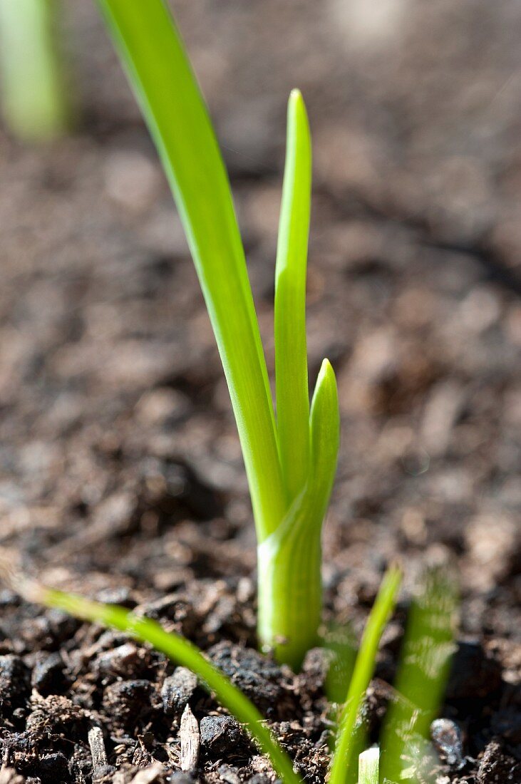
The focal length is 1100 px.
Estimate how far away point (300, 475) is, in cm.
13.5
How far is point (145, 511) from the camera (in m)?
0.180
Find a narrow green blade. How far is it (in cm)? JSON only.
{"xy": [293, 300], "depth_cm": 12.7}
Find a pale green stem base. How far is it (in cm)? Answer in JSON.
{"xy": [290, 594], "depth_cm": 14.4}
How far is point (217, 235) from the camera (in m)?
0.119
